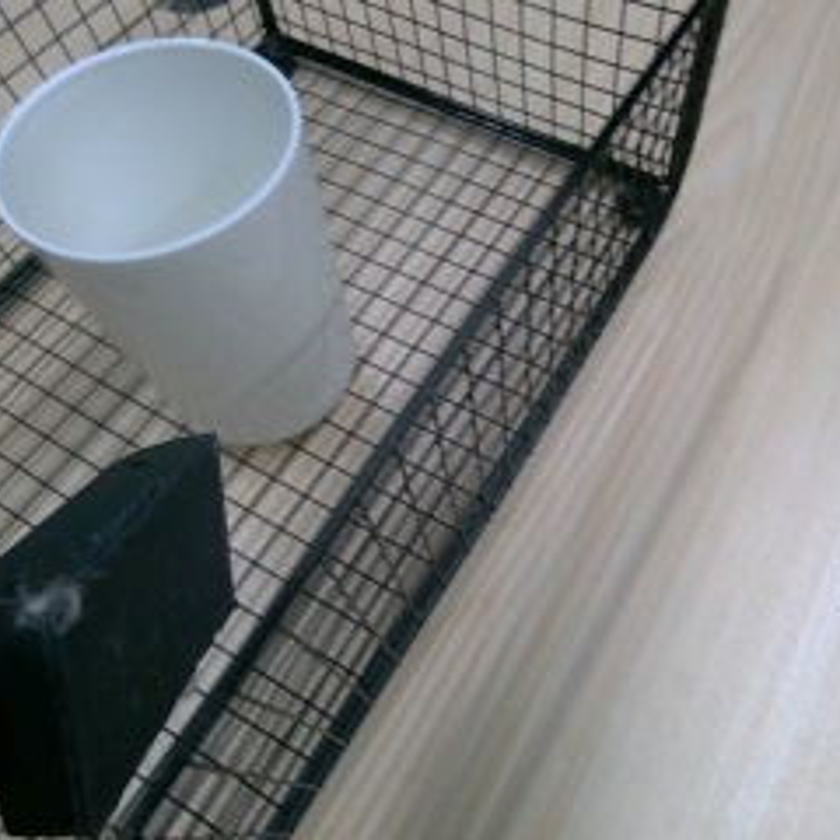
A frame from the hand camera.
Input: In the robot's view, is the white cup narrower than 0.1 meters? Yes or no?
Output: Yes
Input: Must the white cup go left or right to be in the horizontal centre of the picture?
Output: Right
